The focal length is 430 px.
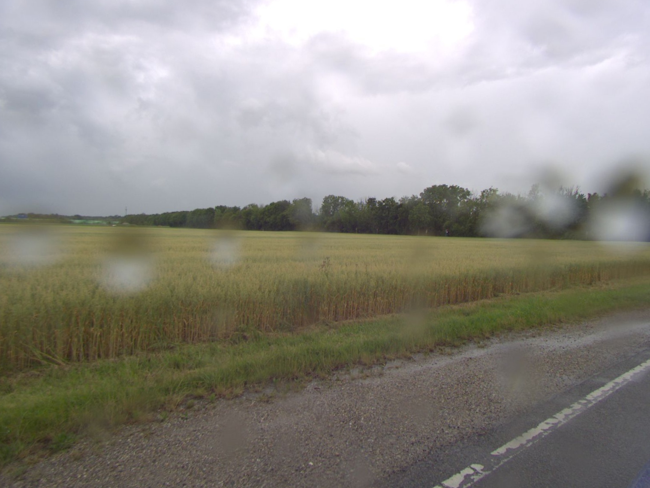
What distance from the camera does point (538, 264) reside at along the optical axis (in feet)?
48.0

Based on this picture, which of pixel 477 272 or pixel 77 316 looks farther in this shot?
pixel 477 272

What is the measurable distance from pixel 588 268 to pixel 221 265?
15.0 m

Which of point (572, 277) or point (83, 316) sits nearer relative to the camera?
point (83, 316)

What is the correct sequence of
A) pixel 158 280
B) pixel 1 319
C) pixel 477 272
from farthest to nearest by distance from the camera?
1. pixel 477 272
2. pixel 158 280
3. pixel 1 319

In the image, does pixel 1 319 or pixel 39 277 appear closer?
pixel 1 319

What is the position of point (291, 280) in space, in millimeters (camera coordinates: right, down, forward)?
(-675, 704, 8691)

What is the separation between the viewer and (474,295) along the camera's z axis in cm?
1231

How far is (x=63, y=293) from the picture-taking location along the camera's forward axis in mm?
6195

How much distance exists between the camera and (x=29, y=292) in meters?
6.22

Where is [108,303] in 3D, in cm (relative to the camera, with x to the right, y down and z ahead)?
(-329, 87, 650)

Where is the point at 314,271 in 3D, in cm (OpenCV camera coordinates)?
(-23, 61, 990)

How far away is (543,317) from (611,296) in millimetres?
3772

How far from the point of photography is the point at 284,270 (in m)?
9.90

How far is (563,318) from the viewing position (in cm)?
811

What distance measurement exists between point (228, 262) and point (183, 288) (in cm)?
424

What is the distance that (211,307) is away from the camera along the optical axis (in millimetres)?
7738

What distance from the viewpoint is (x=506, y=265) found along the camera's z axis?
13.6m

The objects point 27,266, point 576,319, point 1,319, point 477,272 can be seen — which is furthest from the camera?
point 477,272

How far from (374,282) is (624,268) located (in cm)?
1712

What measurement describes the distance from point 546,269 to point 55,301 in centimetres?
1464

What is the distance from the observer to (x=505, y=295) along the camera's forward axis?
1254 cm

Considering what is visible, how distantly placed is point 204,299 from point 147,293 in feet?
3.00
